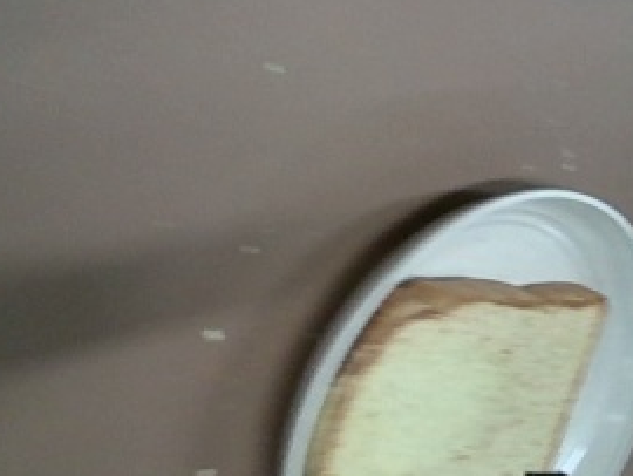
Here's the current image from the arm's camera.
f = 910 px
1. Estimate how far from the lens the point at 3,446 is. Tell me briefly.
Roughly 11.4 inches.
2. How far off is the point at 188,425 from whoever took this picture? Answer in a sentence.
The point at 188,425 sits about 12.9 inches away.
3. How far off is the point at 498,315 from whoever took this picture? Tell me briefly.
Approximately 14.3 inches.
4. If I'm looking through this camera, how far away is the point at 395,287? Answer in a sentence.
It's 13.5 inches away.
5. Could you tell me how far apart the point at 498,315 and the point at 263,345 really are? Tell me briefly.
Straight line: 3.8 inches.
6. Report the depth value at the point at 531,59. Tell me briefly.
Around 14.1 inches.
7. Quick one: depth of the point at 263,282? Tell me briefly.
Around 12.8 inches.
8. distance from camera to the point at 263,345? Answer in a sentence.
It's 13.1 inches away.
